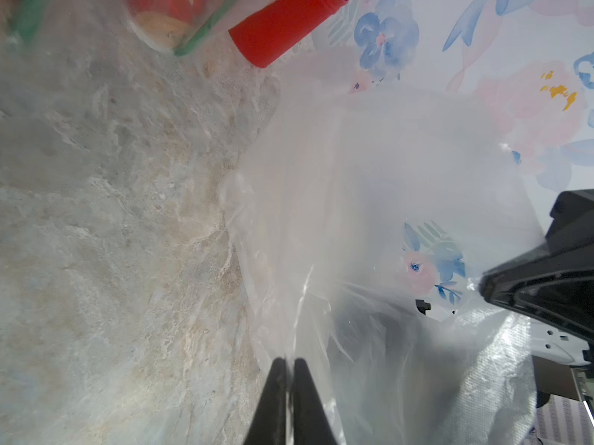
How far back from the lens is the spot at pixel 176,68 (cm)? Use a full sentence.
Along the camera's viewing axis, the spot at pixel 176,68 is 28.8 cm out.
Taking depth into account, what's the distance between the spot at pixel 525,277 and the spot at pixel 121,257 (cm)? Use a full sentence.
The spot at pixel 121,257 lies at a distance from the spot at pixel 525,277 of about 28.7 cm.
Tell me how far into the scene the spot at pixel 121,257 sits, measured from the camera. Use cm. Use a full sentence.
Measured from the camera, the spot at pixel 121,257 is 21.3 cm away.
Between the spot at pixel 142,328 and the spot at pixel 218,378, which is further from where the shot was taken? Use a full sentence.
In this photo, of the spot at pixel 218,378 and the spot at pixel 142,328, the more distant one is the spot at pixel 218,378.
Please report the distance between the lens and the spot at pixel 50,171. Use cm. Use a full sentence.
Measured from the camera, the spot at pixel 50,171 is 18.6 cm away.
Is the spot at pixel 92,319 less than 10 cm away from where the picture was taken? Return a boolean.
false
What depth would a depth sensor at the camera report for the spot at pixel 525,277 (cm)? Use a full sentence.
The estimated depth of the spot at pixel 525,277 from the camera is 13.7 cm.
